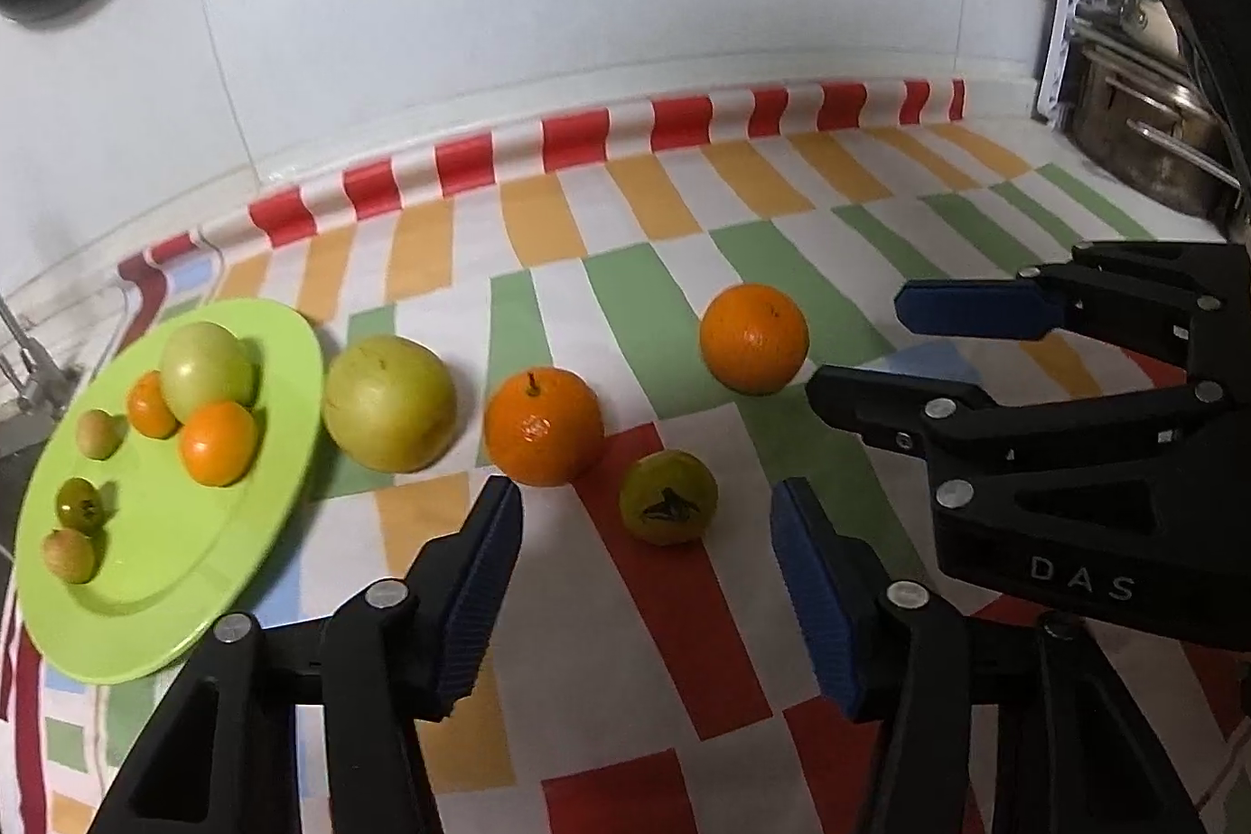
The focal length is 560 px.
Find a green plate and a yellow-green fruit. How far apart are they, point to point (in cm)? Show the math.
Green plate: at (188, 546), depth ≈ 15.7 cm
Yellow-green fruit: at (669, 492), depth ≈ 15.4 cm
Difference across the image ≈ 19.6 cm
Depth difference = 15.7 - 15.4 = 0.3 cm
Distance = √(difference across the image² + depth difference²) = √(19.6² + 0.3²) = 19.6 cm
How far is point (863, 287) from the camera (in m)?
0.254
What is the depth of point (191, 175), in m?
0.284
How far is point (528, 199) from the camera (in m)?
0.333
